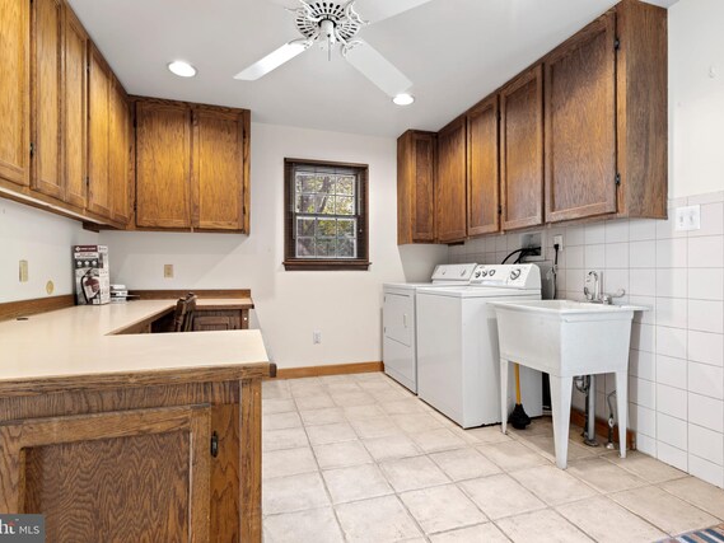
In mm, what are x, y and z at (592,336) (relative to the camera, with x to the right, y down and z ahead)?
(1223, 344, 2111)

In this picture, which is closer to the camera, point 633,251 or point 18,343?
point 18,343

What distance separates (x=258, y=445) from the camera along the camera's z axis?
1.00 meters

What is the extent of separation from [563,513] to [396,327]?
2.12 metres

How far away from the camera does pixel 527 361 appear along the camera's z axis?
230 cm

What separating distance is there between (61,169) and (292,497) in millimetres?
1924

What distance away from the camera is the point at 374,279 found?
13.3 ft

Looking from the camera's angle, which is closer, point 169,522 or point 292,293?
point 169,522

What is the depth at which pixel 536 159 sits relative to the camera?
2641mm

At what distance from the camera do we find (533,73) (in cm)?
264

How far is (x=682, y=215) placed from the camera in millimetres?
2039

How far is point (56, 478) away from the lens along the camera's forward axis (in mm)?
891

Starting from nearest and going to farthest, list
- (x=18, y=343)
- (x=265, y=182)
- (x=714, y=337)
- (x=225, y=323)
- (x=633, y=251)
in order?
(x=18, y=343)
(x=714, y=337)
(x=633, y=251)
(x=225, y=323)
(x=265, y=182)

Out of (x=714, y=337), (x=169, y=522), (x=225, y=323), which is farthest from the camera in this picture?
(x=225, y=323)

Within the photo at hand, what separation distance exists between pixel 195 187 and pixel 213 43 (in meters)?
1.20

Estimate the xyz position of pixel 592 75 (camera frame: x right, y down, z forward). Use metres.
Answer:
(1.29, -1.10, 2.23)

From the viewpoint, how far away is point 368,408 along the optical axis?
3.01m

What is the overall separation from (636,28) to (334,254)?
2790 mm

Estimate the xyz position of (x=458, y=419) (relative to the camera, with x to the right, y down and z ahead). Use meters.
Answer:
(0.65, 0.99, 2.67)

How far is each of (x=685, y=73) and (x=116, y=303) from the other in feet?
12.4

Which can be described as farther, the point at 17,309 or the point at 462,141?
the point at 462,141

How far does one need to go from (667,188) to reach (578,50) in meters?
0.95

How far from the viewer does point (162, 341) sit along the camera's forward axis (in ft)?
4.13
